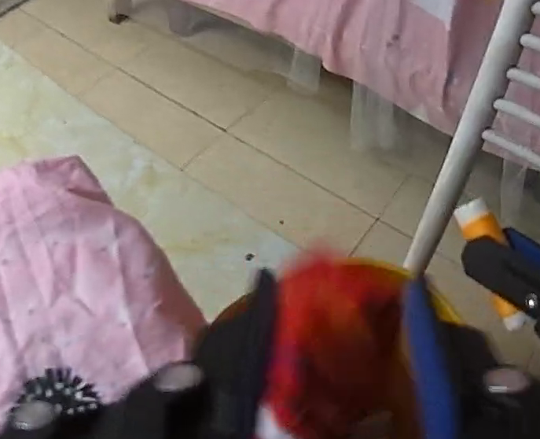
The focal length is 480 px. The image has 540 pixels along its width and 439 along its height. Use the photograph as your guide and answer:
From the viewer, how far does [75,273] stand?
25.1 centimetres

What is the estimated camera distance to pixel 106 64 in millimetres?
1563

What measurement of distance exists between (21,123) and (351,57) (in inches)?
41.03

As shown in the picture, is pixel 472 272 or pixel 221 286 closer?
pixel 472 272

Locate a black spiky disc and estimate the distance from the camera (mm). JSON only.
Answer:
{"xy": [60, 391], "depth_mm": 213}

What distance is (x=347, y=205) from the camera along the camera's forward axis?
4.076 feet

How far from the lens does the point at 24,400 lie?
209 mm

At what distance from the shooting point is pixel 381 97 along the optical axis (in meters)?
1.175

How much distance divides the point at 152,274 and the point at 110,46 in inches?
63.39

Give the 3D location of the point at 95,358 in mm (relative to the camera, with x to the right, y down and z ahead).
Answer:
(-88, 69, 224)

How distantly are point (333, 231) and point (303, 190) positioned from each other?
0.143 m

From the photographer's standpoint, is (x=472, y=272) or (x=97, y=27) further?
(x=97, y=27)

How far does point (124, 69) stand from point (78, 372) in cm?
150.7

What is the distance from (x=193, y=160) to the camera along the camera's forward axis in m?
1.319

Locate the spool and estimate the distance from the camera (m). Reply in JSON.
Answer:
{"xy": [474, 221], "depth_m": 0.192}

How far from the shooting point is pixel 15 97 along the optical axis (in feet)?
4.803

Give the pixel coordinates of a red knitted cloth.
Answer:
(327, 371)

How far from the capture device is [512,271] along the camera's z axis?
0.554 ft

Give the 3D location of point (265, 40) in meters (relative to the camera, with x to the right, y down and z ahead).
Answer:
(-0.026, -0.602, 1.568)

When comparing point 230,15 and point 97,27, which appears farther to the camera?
point 97,27
